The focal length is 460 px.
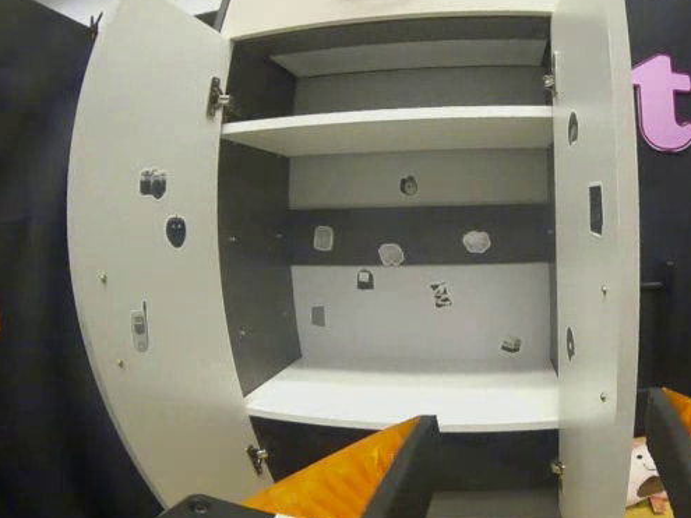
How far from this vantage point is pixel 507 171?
77.6 centimetres

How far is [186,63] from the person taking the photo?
0.53 m

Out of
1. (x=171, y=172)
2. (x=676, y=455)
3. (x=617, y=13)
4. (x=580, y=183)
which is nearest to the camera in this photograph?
(x=676, y=455)

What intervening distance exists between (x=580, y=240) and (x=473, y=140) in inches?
14.45

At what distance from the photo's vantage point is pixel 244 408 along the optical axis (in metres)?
0.67

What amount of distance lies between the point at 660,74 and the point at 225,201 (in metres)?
1.01

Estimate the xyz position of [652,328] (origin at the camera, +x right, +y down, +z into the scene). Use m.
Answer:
(0.706, 0.209, 0.866)

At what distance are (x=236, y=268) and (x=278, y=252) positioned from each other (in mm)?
162

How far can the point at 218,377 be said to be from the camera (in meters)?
0.62

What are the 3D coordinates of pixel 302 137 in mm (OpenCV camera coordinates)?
(-76, -203, 668)

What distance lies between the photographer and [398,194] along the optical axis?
847mm

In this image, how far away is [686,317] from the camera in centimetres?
83.4

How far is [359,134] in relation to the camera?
65.0 cm

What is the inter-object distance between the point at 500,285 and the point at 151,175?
634mm

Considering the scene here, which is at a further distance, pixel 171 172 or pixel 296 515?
pixel 171 172

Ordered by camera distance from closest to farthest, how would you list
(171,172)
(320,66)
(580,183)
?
(580,183) → (171,172) → (320,66)

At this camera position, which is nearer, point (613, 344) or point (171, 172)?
point (613, 344)

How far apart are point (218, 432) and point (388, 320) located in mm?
429

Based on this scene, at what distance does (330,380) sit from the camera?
2.620 feet

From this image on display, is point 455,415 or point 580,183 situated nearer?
point 580,183

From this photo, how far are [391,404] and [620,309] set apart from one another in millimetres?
488

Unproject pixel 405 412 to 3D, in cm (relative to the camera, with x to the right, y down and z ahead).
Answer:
(7.3, 26.0, 63.9)

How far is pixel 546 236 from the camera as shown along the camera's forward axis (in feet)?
2.52
